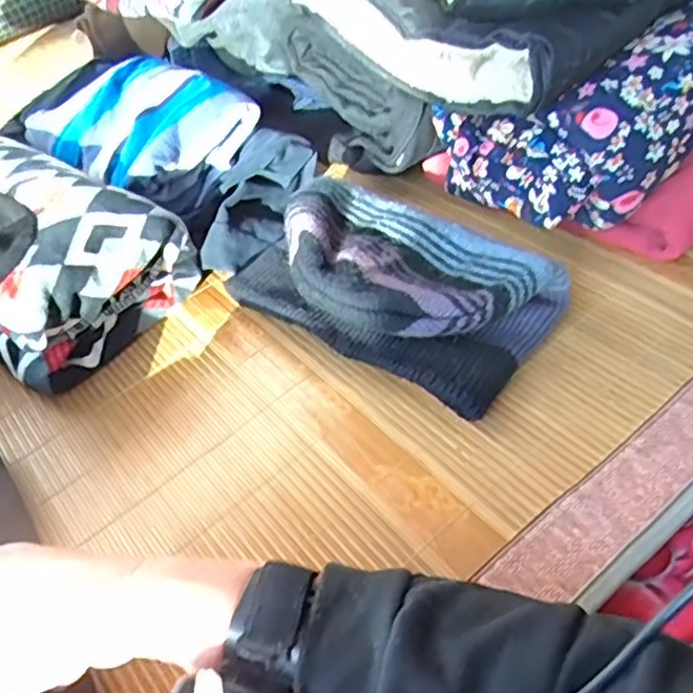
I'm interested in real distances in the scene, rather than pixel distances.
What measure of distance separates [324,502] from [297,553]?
35mm

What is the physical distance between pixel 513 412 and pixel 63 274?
31.1 centimetres

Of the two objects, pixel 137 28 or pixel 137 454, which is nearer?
pixel 137 454

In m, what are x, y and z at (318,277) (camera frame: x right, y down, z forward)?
(-0.018, -0.046, 0.460)

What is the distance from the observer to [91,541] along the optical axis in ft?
1.363

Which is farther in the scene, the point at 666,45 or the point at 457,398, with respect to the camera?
the point at 666,45

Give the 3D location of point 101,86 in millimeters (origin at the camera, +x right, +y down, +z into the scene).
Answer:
(-229, -242, 652)

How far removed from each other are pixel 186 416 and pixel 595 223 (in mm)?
321

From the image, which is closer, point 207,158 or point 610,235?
point 610,235

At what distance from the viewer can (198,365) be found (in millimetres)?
507

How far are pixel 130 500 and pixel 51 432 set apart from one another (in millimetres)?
102

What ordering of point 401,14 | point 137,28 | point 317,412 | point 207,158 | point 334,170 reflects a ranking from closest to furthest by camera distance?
point 317,412 → point 401,14 → point 207,158 → point 334,170 → point 137,28

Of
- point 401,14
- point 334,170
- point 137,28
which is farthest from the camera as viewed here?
point 137,28

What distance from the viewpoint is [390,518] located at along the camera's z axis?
1.279ft

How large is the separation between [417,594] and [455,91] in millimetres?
355

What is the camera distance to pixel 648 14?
47.4 centimetres

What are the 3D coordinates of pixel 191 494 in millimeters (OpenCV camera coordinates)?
(-97, 92, 427)

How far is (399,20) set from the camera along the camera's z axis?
50.2 centimetres

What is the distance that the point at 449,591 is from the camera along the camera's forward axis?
289mm

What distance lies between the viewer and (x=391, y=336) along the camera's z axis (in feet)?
1.457

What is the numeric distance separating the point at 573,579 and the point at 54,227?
1.334ft

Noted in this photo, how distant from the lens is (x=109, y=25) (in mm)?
816

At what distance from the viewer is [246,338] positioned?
519mm
